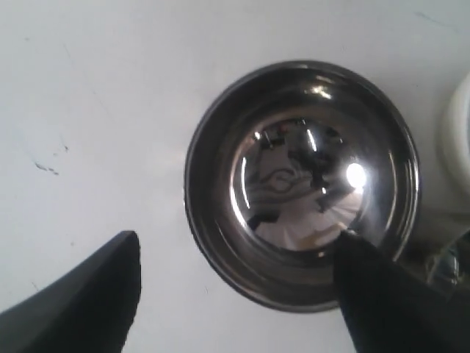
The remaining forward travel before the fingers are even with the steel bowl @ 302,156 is 7.9 cm.
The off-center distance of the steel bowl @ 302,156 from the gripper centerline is 3.5 cm to the right.
